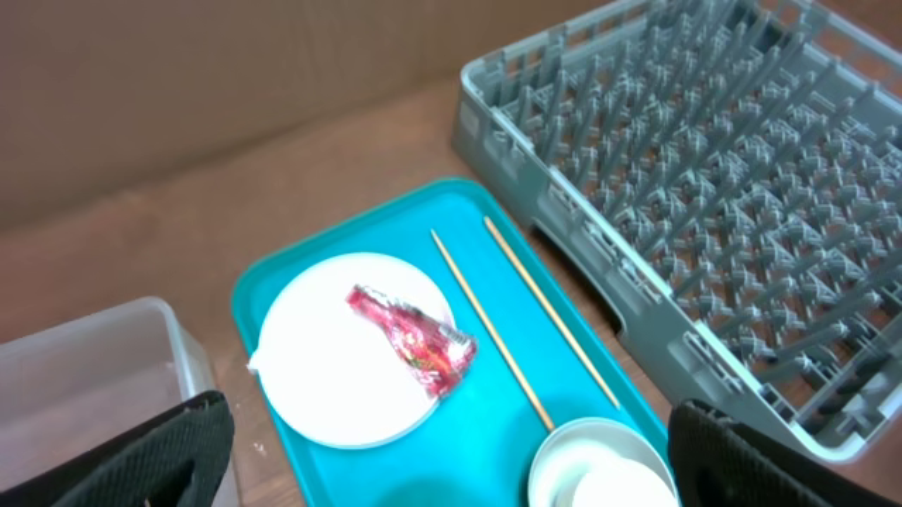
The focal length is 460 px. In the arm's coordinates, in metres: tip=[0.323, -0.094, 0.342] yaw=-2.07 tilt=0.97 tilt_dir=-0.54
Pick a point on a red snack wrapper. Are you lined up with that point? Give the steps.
Red snack wrapper: pixel (433, 347)
Spot straight below the gripper: (426, 487)
Gap right in the image ≈ 0.002 m
Gap up in the image ≈ 0.117 m
Image right, in the arm's axes = (cos(yaw), sin(yaw)) = (cos(-2.07), sin(-2.07)) = (-0.479, -0.878)
Image up, in the arm's axes = (-sin(yaw), cos(yaw)) = (0.878, -0.479)
Move = gap right · image right + gap up · image up = 0.002 · (-0.479, -0.878) + 0.117 · (0.878, -0.479) = (0.102, -0.058) m
Goal = tip + move = (0.323, -0.094) + (0.102, -0.058) = (0.425, -0.152) m
Distance to move = √(0.102² + (-0.058)²) = 0.117 m
Lined up (within 0.02 m)? 0.117 ≥ 0.02, so no
